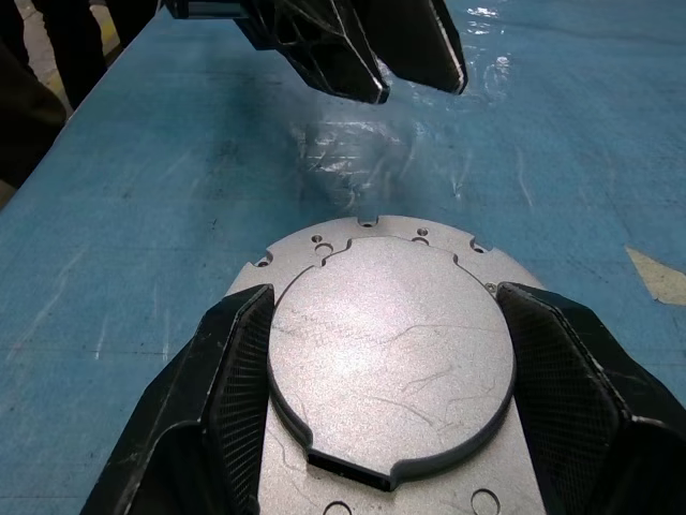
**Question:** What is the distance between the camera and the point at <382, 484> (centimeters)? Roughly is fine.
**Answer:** 7 cm

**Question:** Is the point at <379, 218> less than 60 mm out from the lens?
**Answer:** nope

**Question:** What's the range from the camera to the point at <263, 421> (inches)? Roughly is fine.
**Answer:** 3 in

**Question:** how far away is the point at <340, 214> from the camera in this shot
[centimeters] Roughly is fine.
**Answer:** 19 cm

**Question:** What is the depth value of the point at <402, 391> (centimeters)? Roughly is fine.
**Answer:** 8 cm

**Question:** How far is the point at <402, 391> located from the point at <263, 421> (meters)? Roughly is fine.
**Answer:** 0.03 m

